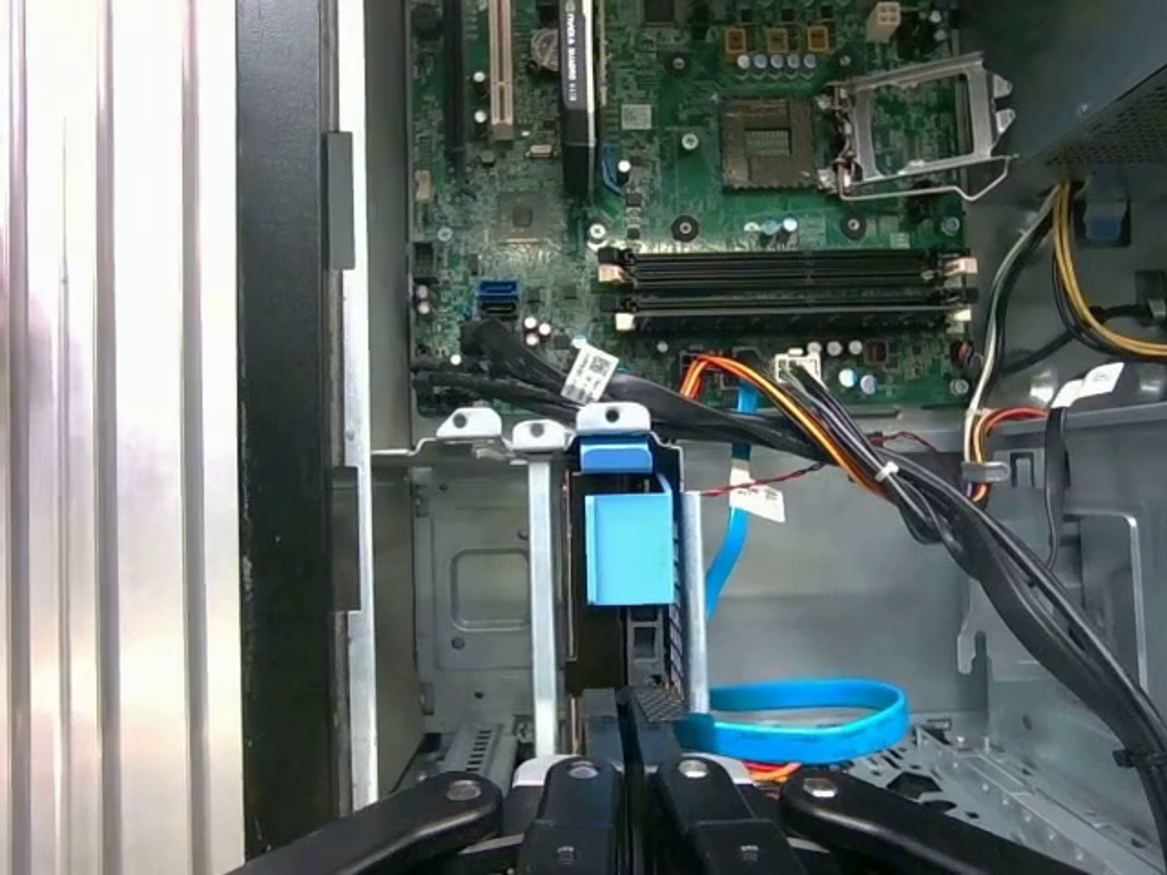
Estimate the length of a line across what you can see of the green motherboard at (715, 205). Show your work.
True size ≈ 24.1 cm
Opposite edges: (413, 205), (961, 205)
Apparent size = 961 - 413 = 548 px
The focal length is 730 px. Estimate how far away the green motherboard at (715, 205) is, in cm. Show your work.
Distance = focal length × true size / apparent size = 730 × 24.1 / 548 = 32.1 cm
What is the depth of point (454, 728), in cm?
31.9
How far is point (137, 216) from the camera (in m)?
0.333
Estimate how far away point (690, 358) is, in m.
0.291
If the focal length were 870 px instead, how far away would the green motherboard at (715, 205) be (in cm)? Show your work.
Distance = focal length × true size / apparent size = 870 × 24.1 / 548 = 38.3 cm
